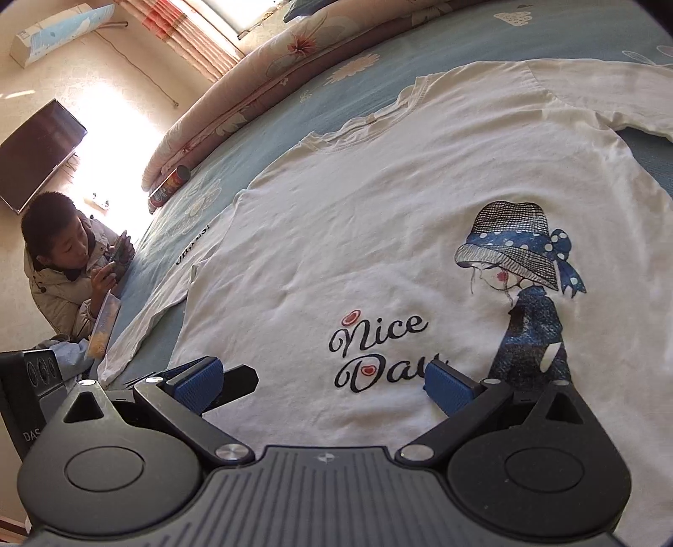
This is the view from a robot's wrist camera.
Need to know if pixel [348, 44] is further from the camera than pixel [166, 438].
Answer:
Yes
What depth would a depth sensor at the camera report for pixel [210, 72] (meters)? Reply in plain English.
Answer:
The depth of pixel [210, 72] is 2.03m.
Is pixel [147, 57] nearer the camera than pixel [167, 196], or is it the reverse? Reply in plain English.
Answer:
Between pixel [147, 57] and pixel [167, 196], the one that comes first in depth is pixel [167, 196].
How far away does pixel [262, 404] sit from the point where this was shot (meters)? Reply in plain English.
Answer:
Pixel [262, 404] has a depth from the camera of 0.21m.
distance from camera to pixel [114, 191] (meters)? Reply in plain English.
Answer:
In camera coordinates, pixel [114, 191] has a depth of 1.59m.
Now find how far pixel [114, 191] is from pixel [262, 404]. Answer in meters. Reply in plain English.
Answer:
As the crow flies, pixel [262, 404] to pixel [114, 191] is 2.01m.
